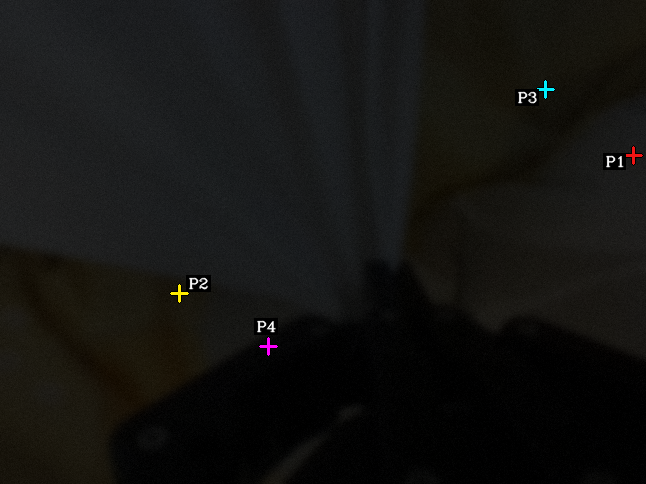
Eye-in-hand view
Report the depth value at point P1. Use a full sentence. The camera's distance to point P1 comes out to 9.3 inches.
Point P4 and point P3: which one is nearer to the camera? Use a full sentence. Comparing point P4 and point P3, the smaller distance from the camera belongs to point P4.
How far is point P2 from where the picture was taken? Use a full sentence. Relative to the camera, point P2 sits at a depth of 11.7 inches.
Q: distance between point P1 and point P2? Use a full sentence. The direct distance between point P1 and point P2 works out to 9.8 inches.
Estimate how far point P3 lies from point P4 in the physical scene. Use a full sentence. The segment joining point P4 and point P3 has a length of 10.3 inches.
